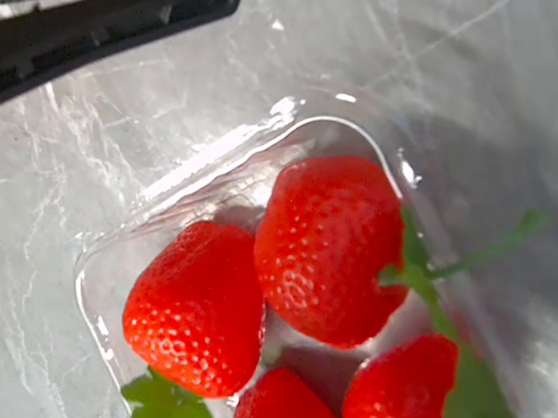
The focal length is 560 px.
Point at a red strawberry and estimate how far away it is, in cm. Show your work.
Location: (329, 238)
Endpoints: (255, 257), (401, 249)
Apparent size = sqrt((401 - 255)^2 + (257 - 249)^2) = 146 px
Actual size ≈ 3.2 cm
Depth = focal length * actual size / apparent size = 560 * 3.2 / 146 = 12.3 cm
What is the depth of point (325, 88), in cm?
14.7
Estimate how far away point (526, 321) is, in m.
0.13
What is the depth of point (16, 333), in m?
0.22
